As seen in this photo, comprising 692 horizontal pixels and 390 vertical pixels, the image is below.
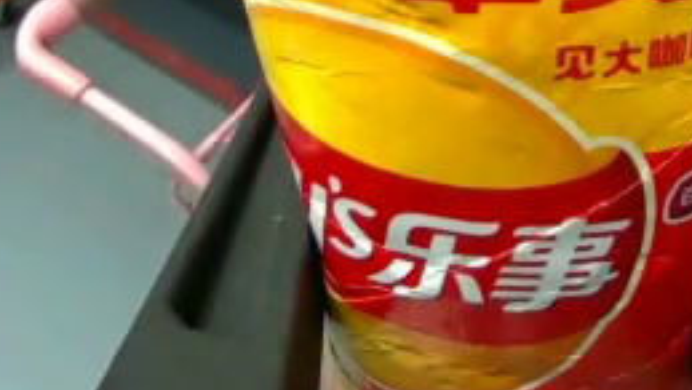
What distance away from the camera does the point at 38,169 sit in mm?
1843

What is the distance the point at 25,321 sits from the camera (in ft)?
5.356

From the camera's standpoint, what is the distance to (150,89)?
6.480 ft

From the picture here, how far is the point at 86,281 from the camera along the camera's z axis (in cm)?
165.4

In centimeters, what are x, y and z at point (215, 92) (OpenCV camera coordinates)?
(-27.8, -22.1, 189.0)

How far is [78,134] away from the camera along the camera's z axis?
186.5 centimetres

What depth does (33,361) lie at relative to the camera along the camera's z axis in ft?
5.186

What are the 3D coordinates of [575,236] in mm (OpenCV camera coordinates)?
(17, 3, 66)

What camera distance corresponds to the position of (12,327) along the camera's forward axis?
1.632m

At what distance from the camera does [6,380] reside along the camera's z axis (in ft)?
5.151

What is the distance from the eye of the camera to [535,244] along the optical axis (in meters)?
0.066
